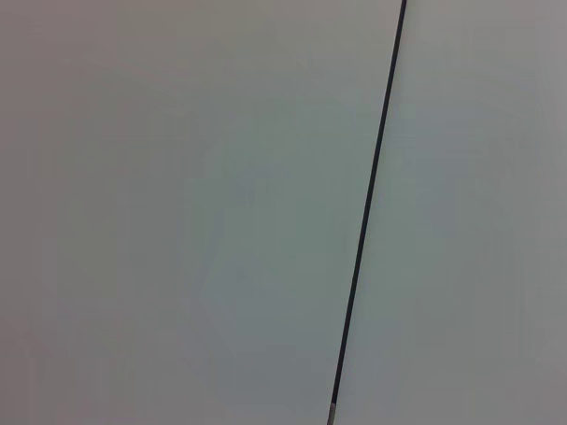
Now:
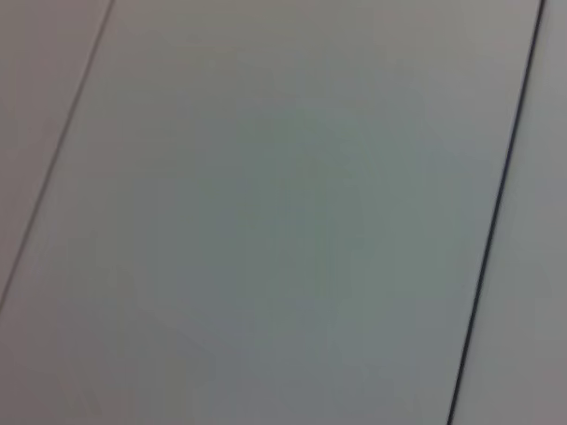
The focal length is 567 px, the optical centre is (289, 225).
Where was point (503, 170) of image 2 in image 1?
[384, 130]
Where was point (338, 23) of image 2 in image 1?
out of view
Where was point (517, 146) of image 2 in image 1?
[396, 105]
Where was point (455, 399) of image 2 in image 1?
[347, 364]
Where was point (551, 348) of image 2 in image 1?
[437, 305]
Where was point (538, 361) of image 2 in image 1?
[425, 319]
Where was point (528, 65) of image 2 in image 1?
[403, 22]
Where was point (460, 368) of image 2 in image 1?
[351, 332]
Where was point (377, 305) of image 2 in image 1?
[264, 277]
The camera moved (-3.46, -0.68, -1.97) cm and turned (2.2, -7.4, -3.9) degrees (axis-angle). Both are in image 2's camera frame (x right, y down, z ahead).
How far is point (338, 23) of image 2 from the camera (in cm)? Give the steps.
In image 1: out of view, so can't triangulate
Estimated depth ≈ 44.6 cm
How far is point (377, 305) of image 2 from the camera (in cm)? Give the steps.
In image 1: (264, 277)
Lens distortion: small
Corrected for the turn = (264, 277) rotated by (-2.2, 7.4, 3.9) degrees = (333, 300)
Disparity in x = 333 - 377 = -44 px
Pixels from centre = 333 - 289 = 44 px
Depth = (focal length · move right - pixels from centre · move ahead) / disparity = (567 · (-3.46) - 44 · (-1.97)) / (-44) = (-1961.82 - (-86.68)) / (-44) = -1875.14 / (-44) = 42.6 cm
